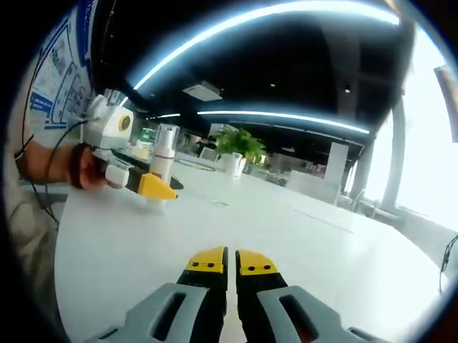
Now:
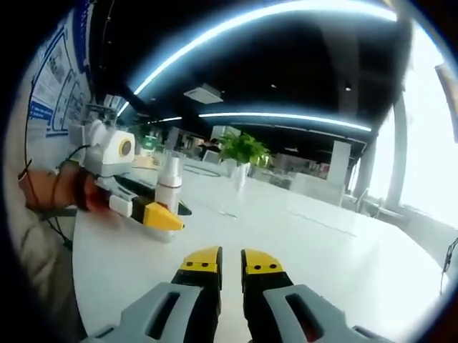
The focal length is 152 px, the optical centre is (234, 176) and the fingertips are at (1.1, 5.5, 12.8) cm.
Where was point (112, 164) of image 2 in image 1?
[111, 137]
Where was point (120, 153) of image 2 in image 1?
[119, 128]
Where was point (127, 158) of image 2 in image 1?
[125, 134]
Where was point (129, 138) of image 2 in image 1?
[129, 115]
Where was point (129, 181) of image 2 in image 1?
[125, 156]
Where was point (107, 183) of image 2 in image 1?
[105, 154]
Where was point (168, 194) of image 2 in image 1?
[162, 165]
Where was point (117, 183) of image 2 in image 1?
[114, 156]
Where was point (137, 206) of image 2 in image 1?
[133, 175]
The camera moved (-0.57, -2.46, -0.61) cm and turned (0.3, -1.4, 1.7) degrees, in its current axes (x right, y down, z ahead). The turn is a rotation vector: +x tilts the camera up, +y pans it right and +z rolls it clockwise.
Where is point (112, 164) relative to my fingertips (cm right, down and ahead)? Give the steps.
In image 1: (111, 137)
Lens distortion: too large to triangulate
Depth by eye ≈ 15.7 cm
Right of the camera ≈ -16.7 cm
Down from the camera ≈ -1.6 cm
Offset = (right, down, depth) - fingertips = (-16.7, -1.6, 15.7) - (1.1, 5.5, 12.8) = (-17.8, -7.1, 2.9) cm
Between the fingers? no
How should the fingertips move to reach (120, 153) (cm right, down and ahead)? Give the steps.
In image 1: (119, 128)
Lens distortion: too large to triangulate
Depth by eye ≈ 16.9 cm
Right of the camera ≈ -16.2 cm
Down from the camera ≈ -3.2 cm
Offset = (right, down, depth) - fingertips = (-16.2, -3.2, 16.9) - (1.1, 5.5, 12.8) = (-17.3, -8.7, 4.1) cm
Between the fingers? no
